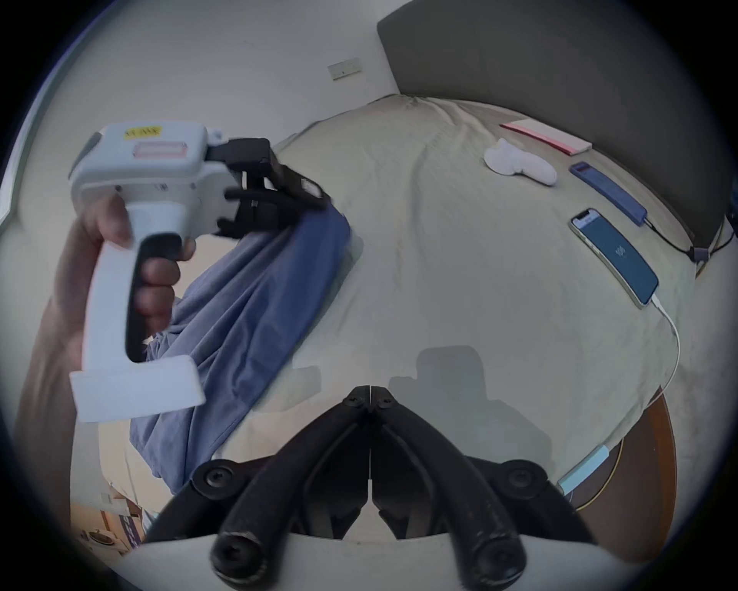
What's the depth of point (x=476, y=117) in this frame in cm? Tell me briefly.

From the viewpoint of this photo, point (x=476, y=117) is 43.5 centimetres away.

Work out whether point (x=504, y=316) or point (x=500, y=180) is the more distant one. Tell me briefly.

Between point (x=504, y=316) and point (x=500, y=180), the greater distance from the camera belongs to point (x=500, y=180).

Give me the depth of point (x=356, y=350). Report lengths in cm. Tell me briefly.

The distance from the camera to point (x=356, y=350) is 19.7 centimetres.

Find the real distance, not the image one, between point (x=504, y=316) and point (x=223, y=353). Report lengths in cm. Tell me briefly.

Going straight from point (x=504, y=316) to point (x=223, y=353) covers 28.6 centimetres.

Looking at this photo, would you say point (x=388, y=420) is nearer to the camera than point (x=265, y=361)? Return a boolean.

true

Quick one: depth of point (x=223, y=353) in cm? Tell me briefly.

Point (x=223, y=353) is at a depth of 20.3 centimetres.

